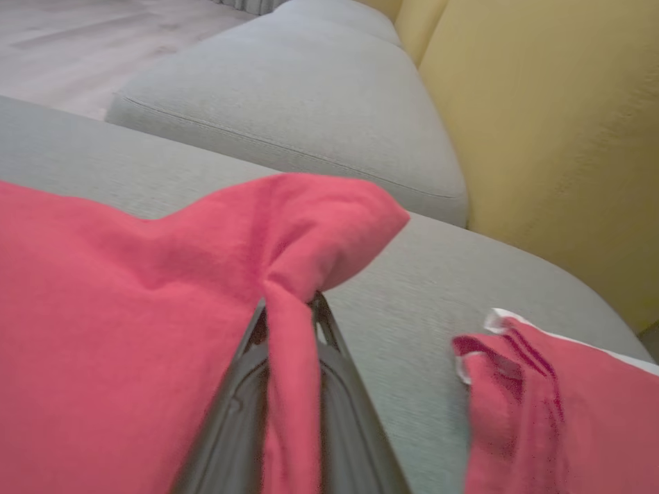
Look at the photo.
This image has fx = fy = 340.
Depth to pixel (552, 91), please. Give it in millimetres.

Approximately 489 mm.

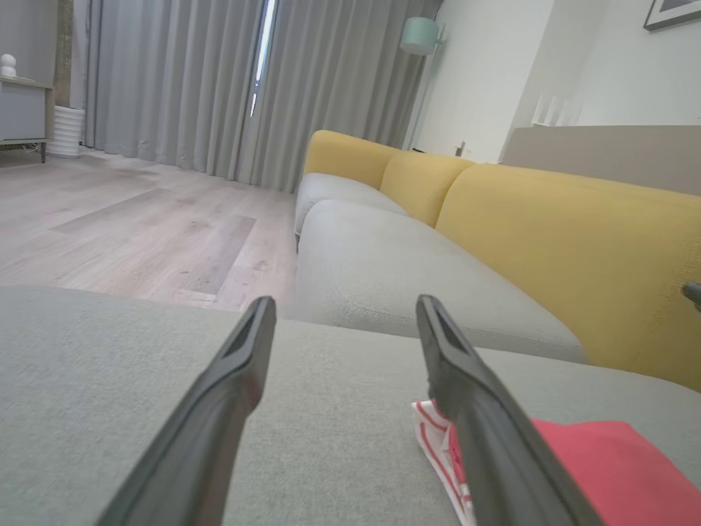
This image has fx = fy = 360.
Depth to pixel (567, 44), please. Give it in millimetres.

Approximately 1728 mm.

